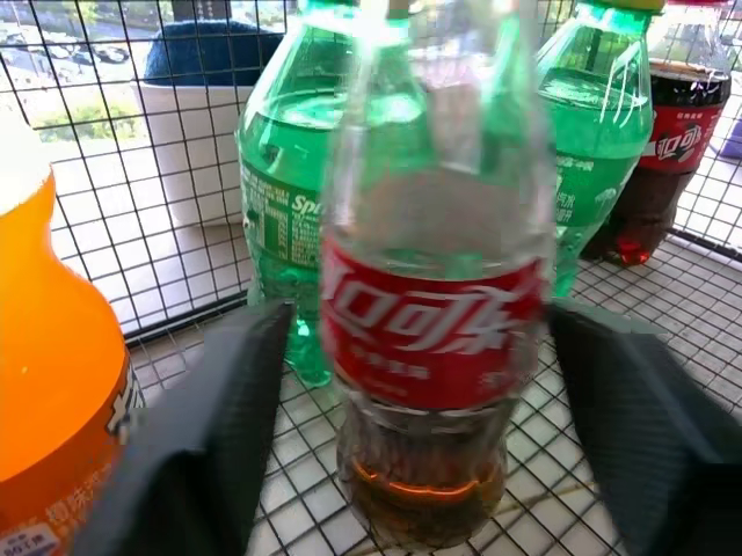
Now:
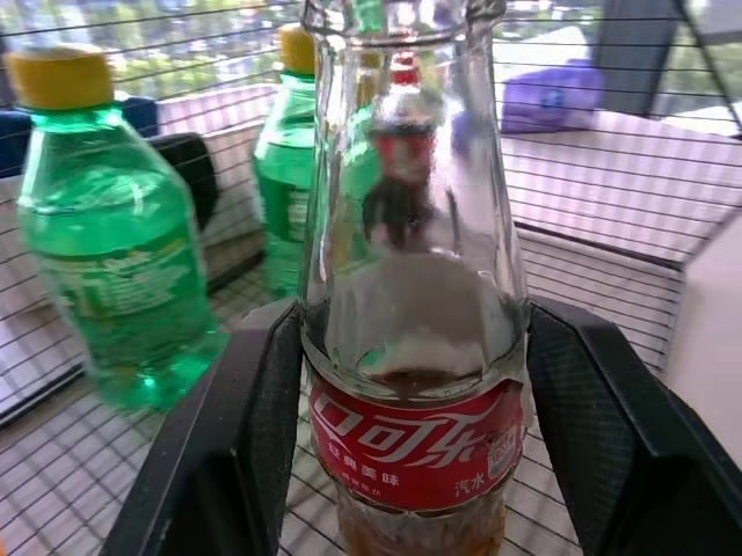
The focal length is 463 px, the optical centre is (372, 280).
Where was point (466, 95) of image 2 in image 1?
moved
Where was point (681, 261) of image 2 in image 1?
out of view
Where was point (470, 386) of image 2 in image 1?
moved
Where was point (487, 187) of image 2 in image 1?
moved
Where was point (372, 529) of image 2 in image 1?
on the gripper
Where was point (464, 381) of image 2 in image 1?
moved
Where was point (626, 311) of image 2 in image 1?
out of view
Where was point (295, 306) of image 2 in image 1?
on the gripper
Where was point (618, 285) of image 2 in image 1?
out of view
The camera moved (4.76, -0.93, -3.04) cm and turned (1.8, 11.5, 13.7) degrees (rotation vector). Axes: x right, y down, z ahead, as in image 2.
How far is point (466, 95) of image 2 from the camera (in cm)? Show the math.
Match in image 1: it moved, so can't triangulate
Estimated depth ≈ 7.4 cm
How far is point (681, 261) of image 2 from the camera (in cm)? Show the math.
Match in image 1: out of view, so can't triangulate
Estimated depth ≈ 31.0 cm
